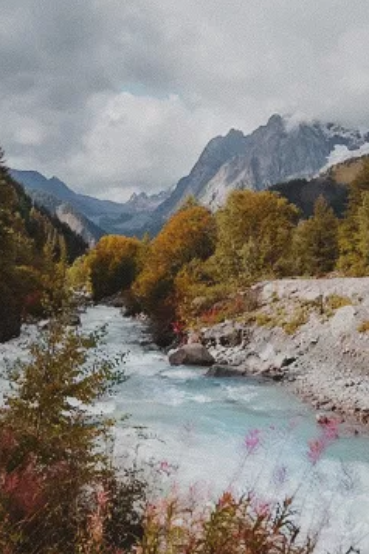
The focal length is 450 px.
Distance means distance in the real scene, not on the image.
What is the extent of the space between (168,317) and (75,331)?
91.5ft

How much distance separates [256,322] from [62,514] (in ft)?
73.2

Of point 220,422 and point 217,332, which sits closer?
point 220,422

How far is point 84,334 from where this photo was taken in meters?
7.72

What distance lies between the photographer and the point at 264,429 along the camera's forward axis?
14.7 metres

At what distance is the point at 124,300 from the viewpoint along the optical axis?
5696cm

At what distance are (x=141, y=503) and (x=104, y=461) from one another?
84 cm

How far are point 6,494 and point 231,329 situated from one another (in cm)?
2280

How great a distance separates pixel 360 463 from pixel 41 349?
9.08 meters

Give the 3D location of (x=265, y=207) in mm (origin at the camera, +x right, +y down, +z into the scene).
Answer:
(7713, -6673, 42994)

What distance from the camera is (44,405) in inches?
270

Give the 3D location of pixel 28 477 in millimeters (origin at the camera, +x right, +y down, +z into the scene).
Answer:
(-1905, 2438, 5441)

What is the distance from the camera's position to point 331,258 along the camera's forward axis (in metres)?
51.7

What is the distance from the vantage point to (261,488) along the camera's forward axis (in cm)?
974

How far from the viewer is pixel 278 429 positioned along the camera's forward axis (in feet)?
48.6

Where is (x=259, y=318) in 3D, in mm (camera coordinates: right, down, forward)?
(4400, 2449, 26797)

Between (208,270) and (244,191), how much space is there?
9511 millimetres

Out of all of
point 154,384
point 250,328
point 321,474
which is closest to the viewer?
point 321,474

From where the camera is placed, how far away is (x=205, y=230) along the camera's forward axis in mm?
45510

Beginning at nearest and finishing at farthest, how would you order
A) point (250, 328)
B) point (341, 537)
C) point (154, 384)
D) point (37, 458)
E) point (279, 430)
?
1. point (37, 458)
2. point (341, 537)
3. point (279, 430)
4. point (154, 384)
5. point (250, 328)

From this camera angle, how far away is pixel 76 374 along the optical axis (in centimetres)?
710

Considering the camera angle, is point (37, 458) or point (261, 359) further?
point (261, 359)

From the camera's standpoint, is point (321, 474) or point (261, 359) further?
point (261, 359)
